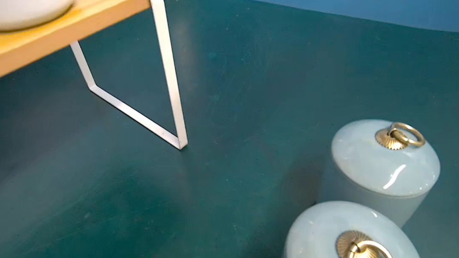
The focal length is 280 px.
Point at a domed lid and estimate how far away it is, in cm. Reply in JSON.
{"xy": [387, 159], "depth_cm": 19.3}
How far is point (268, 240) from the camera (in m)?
0.245
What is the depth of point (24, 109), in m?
0.367
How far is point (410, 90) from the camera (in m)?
0.362
